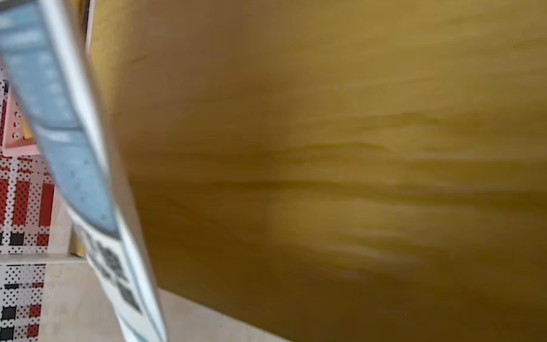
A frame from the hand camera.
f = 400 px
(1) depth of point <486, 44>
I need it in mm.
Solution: 77 mm
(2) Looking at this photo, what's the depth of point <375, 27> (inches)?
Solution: 3.5 in
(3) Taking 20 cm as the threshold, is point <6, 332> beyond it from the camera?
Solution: yes
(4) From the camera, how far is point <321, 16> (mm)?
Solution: 96 mm
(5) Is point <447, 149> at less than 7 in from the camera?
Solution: yes
